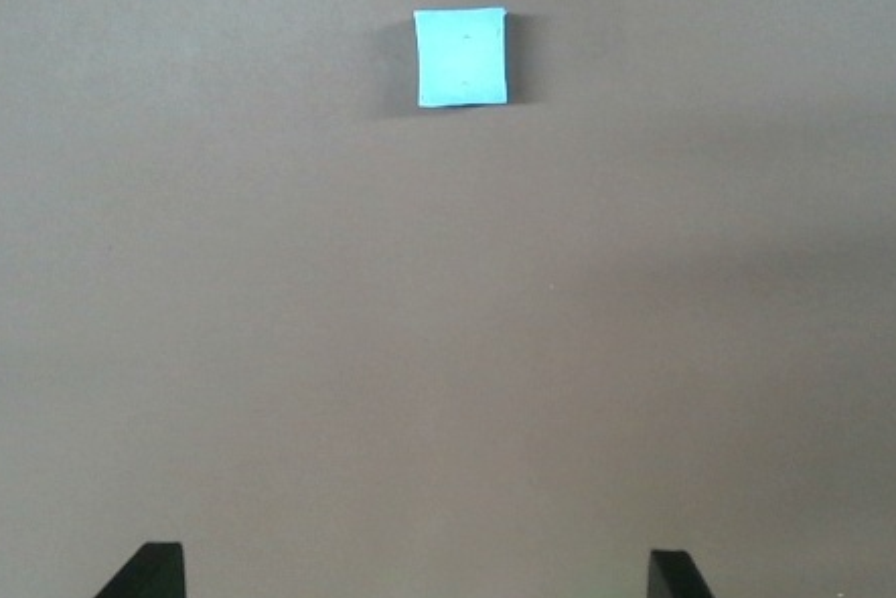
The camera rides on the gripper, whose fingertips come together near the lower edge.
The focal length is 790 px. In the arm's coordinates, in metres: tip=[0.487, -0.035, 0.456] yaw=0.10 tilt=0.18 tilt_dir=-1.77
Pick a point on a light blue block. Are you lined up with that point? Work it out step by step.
Light blue block: at (463, 41)
Spot straight below the gripper: (484, 225)
Error right in the picture ≈ -0.010 m
Error up in the picture ≈ 0.133 m
Picture right, in the arm's axes = (cos(yaw), sin(yaw)) = (cos(0.10), sin(0.10)) = (0.995, 0.100)
Picture up, in the arm's axes = (-sin(yaw), cos(yaw)) = (-0.100, 0.995)
Move = error right × picture right + error up × picture up = -0.010 × (0.995, 0.100) + 0.133 × (-0.100, 0.995) = (-0.023, 0.131) m
Goal = tip + move = (0.487, -0.035) + (-0.023, 0.131) = (0.464, 0.096) m
Length of the move = √((-0.023)² + 0.131²) = 0.133 m
Lined up (within 0.02 m)? 0.133 ≥ 0.02, so no
